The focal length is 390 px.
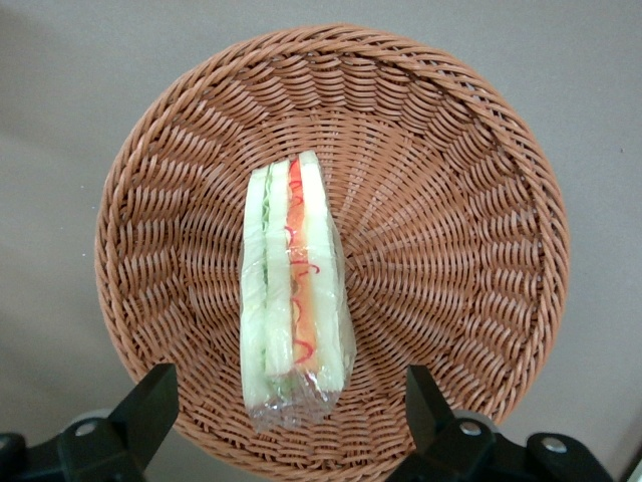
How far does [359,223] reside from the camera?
27.4 centimetres

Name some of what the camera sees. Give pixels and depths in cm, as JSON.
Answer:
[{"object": "woven wall", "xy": [482, 241], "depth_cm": 27.3}]

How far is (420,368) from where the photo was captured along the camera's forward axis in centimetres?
14.1

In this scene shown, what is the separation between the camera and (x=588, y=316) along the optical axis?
0.291m

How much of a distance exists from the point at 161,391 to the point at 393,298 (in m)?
0.183

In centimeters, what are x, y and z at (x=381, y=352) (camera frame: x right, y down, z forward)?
(4.3, 7.9, 29.0)

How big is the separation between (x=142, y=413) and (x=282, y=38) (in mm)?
198

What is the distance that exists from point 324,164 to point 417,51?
0.091m

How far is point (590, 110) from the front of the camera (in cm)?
26.7

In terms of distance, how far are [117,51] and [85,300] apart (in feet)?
0.627

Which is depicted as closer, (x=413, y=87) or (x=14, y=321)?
(x=413, y=87)

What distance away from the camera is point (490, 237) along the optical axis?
266 millimetres

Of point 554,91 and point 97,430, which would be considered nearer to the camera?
point 97,430

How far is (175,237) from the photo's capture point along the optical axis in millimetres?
281

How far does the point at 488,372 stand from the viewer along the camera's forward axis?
25.6 cm

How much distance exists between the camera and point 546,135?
27.1 cm

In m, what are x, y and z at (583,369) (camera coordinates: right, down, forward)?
(0.200, 0.095, 0.298)
